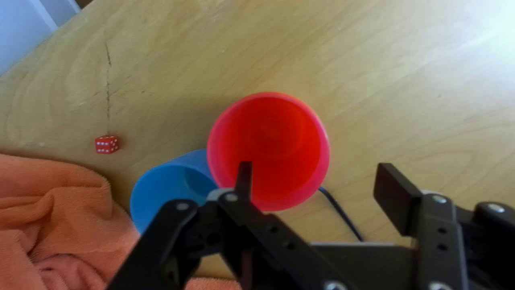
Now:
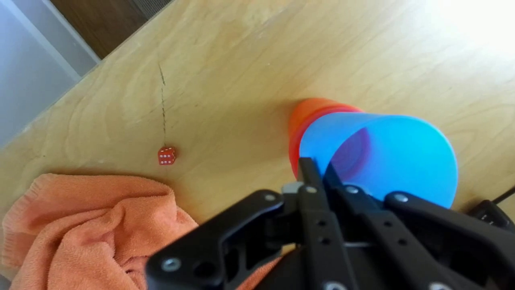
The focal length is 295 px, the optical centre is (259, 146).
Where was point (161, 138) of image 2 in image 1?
[104, 125]
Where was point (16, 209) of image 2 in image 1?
out of view
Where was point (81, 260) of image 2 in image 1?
out of view
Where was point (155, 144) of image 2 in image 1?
[97, 131]
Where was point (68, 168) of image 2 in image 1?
[8, 148]
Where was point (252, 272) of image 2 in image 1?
on the gripper
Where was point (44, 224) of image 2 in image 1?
out of view
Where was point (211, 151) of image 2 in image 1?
[157, 145]
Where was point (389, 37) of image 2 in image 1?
[364, 29]
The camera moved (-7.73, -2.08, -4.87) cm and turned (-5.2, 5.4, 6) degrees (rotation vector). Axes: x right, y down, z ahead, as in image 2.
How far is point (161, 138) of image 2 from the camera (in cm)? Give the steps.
In image 1: (104, 125)
Lens distortion: small
Corrected for the turn = (104, 125) rotated by (5.2, -5.4, -6) degrees = (62, 115)
Parallax in x = 62 - 161 = -99 px
Pixels from centre = 62 - 259 = -197 px
Depth = (focal length * move right - pixels from centre * move ahead) / parallax = (295 * (-7.73) - (-197) * (-4.87)) / (-99) = (-2280.35 - 959.39) / (-99) = -3239.74 / (-99) = 32.7 cm
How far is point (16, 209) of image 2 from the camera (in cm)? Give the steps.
In image 1: out of view, so can't triangulate
Estimated depth ≈ 33.9 cm
